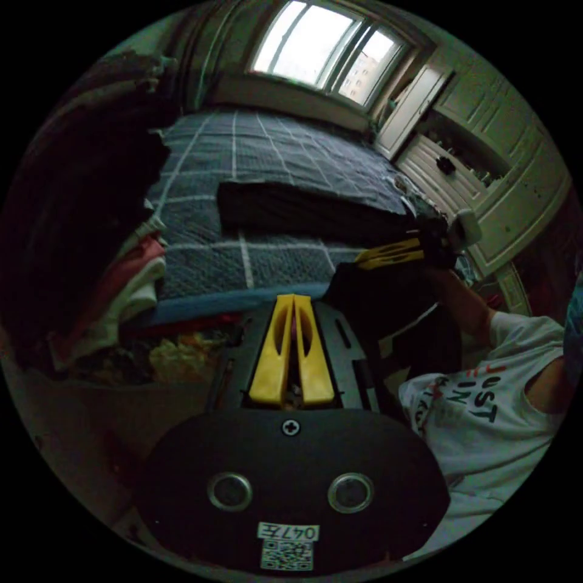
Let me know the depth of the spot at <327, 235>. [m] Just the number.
0.523
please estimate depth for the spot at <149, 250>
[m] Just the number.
0.267
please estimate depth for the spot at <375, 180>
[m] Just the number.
1.110
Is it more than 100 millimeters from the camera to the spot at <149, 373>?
Yes.
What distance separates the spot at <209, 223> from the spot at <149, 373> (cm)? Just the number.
37.8
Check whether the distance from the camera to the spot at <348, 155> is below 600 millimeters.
No.
